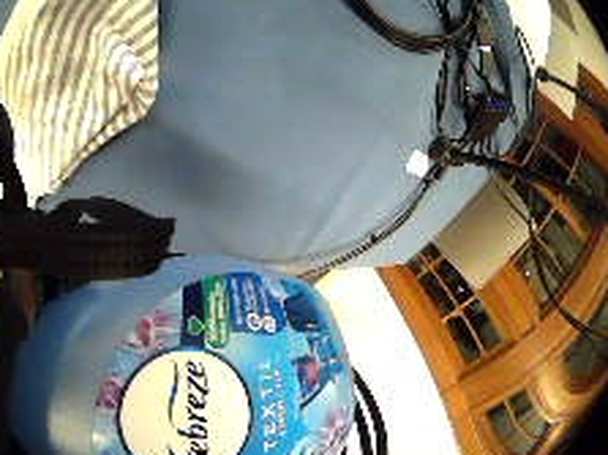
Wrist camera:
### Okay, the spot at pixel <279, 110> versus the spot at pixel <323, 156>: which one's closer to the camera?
the spot at pixel <279, 110>

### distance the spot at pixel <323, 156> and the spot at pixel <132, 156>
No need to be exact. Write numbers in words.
seven inches

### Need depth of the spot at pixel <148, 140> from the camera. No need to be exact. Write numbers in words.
five inches

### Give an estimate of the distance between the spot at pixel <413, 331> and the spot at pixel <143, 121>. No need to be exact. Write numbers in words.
seventy inches

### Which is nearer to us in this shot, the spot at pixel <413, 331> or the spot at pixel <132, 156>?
the spot at pixel <132, 156>

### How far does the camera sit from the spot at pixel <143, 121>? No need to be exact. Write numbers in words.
five inches

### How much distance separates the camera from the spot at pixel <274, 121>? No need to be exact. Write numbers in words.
six inches

